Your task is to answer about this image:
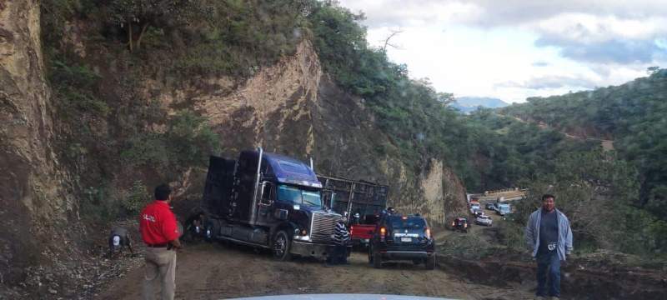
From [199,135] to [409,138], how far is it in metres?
25.9

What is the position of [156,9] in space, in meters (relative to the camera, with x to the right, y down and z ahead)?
(-6.72, -5.33, 22.92)

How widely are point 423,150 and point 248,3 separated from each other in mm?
23195

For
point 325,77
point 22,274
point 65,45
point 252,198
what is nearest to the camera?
point 22,274

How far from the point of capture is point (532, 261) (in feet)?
49.5

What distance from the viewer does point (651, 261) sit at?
41.3ft

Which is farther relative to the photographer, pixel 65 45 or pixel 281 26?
pixel 281 26

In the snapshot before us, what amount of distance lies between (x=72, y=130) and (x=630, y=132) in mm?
61536

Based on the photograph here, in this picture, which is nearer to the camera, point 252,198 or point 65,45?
point 252,198

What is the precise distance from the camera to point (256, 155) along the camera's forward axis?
754 inches

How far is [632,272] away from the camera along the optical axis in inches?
481

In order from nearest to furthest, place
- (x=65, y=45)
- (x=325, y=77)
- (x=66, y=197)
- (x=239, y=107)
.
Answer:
(x=66, y=197)
(x=65, y=45)
(x=239, y=107)
(x=325, y=77)

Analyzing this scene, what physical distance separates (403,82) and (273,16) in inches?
704

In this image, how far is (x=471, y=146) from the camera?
73.5 metres

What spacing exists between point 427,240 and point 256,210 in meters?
5.29

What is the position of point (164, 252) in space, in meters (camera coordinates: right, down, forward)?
(-2.31, 1.41, 8.27)

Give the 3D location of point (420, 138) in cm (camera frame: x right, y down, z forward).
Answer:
(714, -92, 4953)

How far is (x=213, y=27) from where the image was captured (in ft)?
90.6

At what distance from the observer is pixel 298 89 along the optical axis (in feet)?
106

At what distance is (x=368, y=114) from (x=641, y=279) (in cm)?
3129

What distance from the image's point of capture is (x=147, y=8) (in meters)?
22.6

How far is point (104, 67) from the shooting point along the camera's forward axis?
75.9ft
